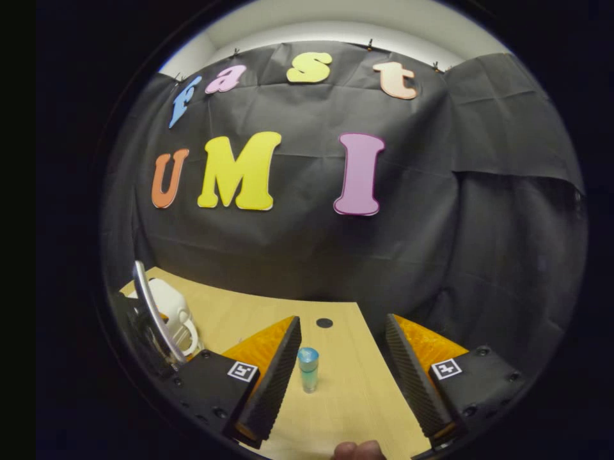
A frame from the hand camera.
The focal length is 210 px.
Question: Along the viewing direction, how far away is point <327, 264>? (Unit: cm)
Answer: approximately 78.0 cm

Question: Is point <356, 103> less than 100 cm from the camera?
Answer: yes

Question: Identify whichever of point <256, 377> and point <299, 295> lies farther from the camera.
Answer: point <299, 295>

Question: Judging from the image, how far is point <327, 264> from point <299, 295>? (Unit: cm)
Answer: approximately 18.5 cm

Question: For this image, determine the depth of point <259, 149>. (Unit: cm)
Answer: approximately 74.1 cm

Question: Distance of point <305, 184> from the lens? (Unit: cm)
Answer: approximately 74.6 cm

